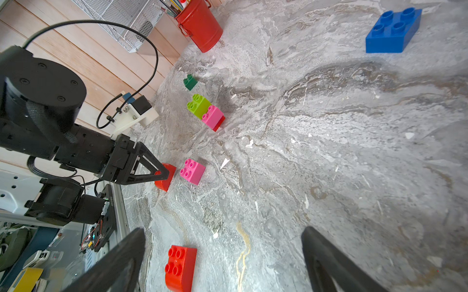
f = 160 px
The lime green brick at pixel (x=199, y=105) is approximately 3 centimetres in width.
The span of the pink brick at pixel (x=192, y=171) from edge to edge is 3 centimetres.
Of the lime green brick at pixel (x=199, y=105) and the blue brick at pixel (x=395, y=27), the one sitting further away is the lime green brick.
